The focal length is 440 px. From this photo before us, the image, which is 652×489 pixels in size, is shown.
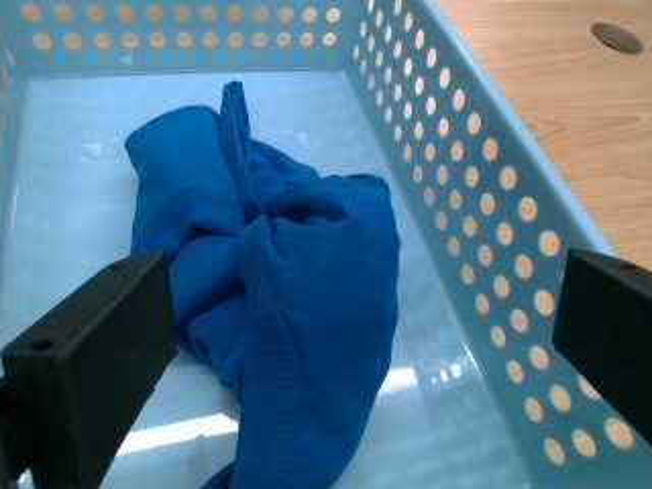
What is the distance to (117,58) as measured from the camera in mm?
252

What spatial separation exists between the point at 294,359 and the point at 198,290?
4.7 cm

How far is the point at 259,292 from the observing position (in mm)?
129

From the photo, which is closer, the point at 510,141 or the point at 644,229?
the point at 510,141

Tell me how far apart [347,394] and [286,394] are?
19mm

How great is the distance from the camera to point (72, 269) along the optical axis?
0.615 feet

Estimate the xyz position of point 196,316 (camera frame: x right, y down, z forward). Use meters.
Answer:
(-0.046, 0.026, 0.156)

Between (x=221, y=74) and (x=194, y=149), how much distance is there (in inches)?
4.77

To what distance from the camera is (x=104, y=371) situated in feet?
0.217

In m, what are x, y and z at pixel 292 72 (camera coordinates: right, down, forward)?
(-0.022, -0.113, 0.289)

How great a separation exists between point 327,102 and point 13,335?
206 mm

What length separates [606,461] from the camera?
14.0 centimetres

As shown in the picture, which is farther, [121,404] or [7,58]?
[7,58]

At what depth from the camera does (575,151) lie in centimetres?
30.0

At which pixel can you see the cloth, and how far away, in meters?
[294, 265], 0.124 meters

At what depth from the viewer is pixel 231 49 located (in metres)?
0.268

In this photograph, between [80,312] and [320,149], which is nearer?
[80,312]

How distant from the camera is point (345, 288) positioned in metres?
0.126
